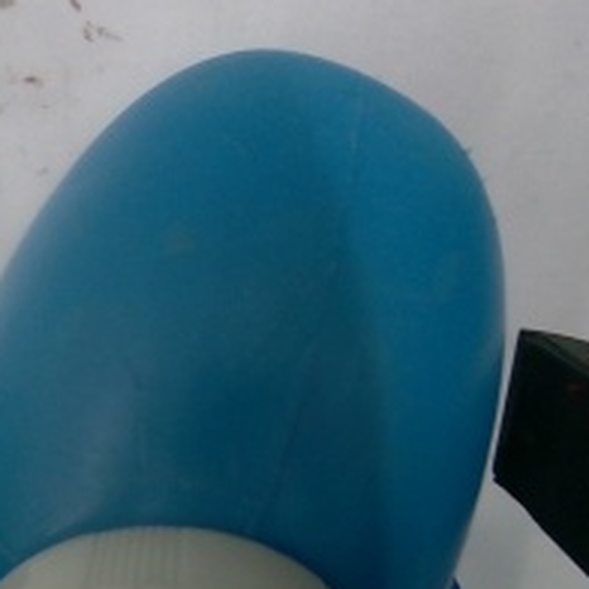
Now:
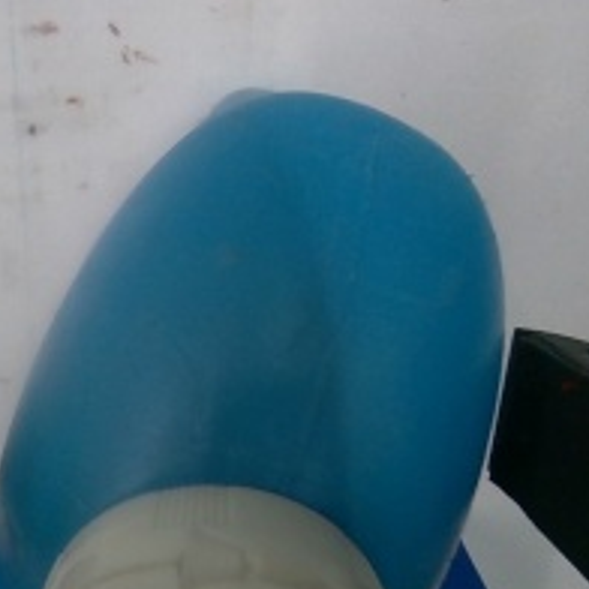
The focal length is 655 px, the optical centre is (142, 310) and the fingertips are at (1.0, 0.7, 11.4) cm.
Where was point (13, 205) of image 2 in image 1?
out of view
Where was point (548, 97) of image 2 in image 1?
[527, 82]
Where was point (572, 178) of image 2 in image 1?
[550, 167]
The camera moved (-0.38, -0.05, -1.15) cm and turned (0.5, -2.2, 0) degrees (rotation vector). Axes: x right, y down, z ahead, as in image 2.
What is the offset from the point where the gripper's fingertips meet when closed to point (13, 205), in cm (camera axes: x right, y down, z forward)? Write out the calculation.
Match in image 1: out of view, so can't triangulate
Depth ~ 22.5 cm
Right of the camera = (x - centre x) * depth / focal length = (13 - 142) * 22.5 / 655 = -4.4 cm
Down from the camera = (y - centre y) * depth / focal length = (205 - 310) * 22.5 / 655 = -3.6 cm
Offset = (right, down, depth) - fingertips = (-4.4, -3.6, 22.5) - (1.0, 0.7, 11.4) = (-5.4, -4.3, 11.1) cm
Between the fingers? no
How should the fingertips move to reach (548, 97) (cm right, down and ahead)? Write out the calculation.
Match in image 1: (527, 82)
Lens distortion: small
Corrected for the turn = (527, 82) rotated by (-0.5, 2.2, 0) degrees = (560, 83)
Disparity in y = 83 - 97 = -14 px
Pixels from centre = 83 - 310 = -227 px
Depth = (focal length * move down - pixels from centre * move ahead) / disparity = (655 * (-0.05) - (-227) * (-1.15)) / (-14) = (-32.75 - 261.05) / (-14) = -293.8 / (-14) = 21.0 cm
Right of the camera ~ 13.2 cm
Down from the camera ~ -6.9 cm
Offset = (right, down, depth) - fingertips = (13.2, -6.9, 21.0) - (1.0, 0.7, 11.4) = (12.2, -7.6, 9.6) cm
Between the fingers? no
